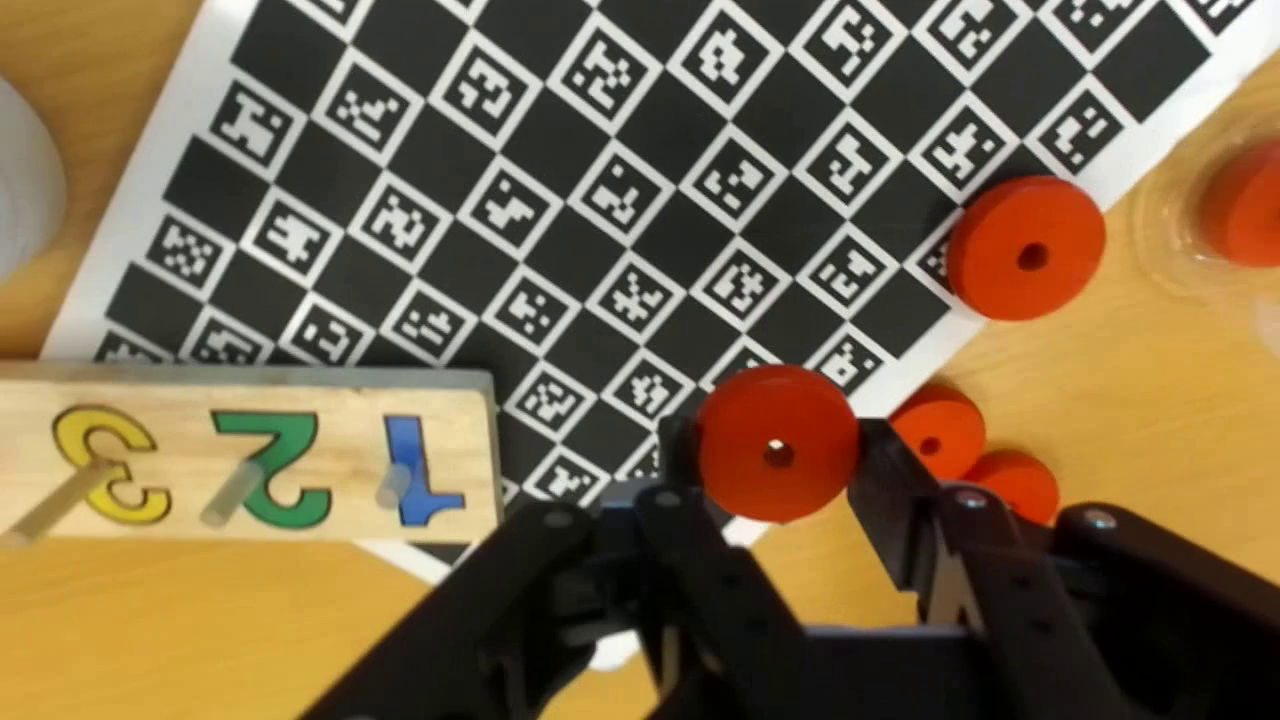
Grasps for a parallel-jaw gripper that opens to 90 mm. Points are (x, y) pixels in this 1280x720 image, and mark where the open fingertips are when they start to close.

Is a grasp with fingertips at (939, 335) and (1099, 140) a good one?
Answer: Yes

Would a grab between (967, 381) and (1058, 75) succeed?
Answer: Yes

